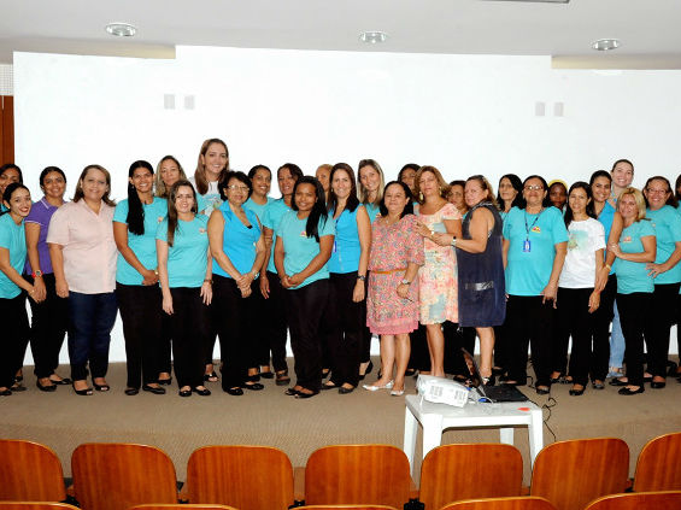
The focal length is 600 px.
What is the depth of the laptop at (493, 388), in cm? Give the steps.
Endpoints: (461, 352), (529, 400)
Actual span ≈ 42.3 cm
Apparent span = √((529 − 461)² + (400 − 352)²) = 83 px
Distance = focal length × actual span ÷ apparent span = 600 × 42.3 ÷ 83 = 305.8 cm
